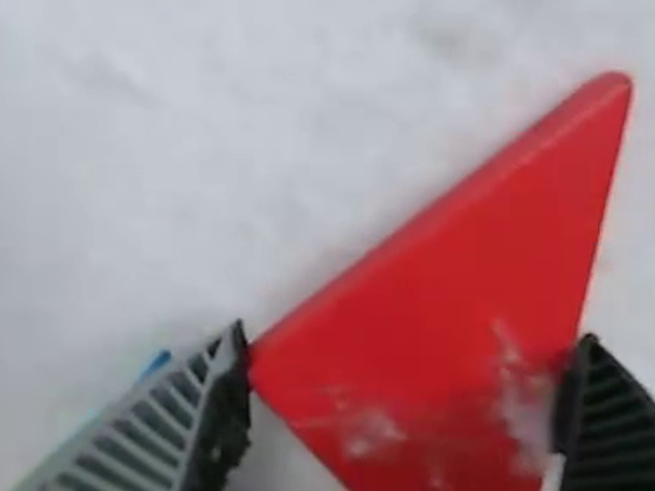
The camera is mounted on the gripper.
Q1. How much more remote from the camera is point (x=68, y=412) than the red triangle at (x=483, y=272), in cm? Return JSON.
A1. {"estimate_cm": 2.1}

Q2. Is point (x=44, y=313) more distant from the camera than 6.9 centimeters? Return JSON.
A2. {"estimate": true}

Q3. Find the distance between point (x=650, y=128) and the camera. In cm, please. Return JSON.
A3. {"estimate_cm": 11.4}

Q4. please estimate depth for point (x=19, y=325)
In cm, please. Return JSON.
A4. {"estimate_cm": 13.0}

